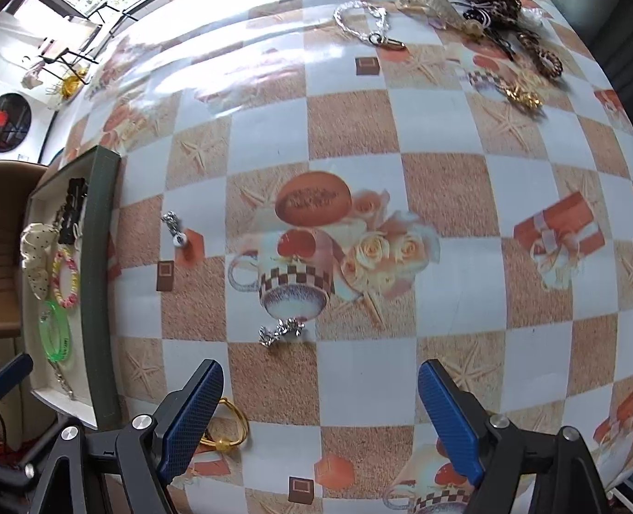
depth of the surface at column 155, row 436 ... 60 millimeters
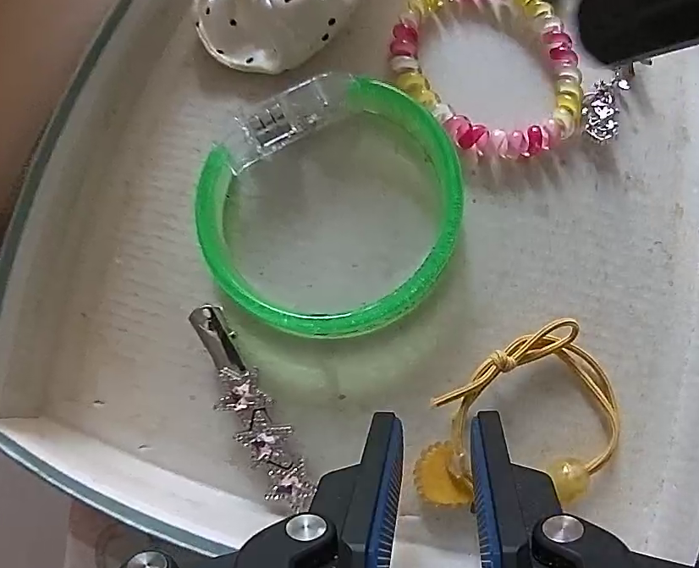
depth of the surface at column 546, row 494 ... 84 millimeters
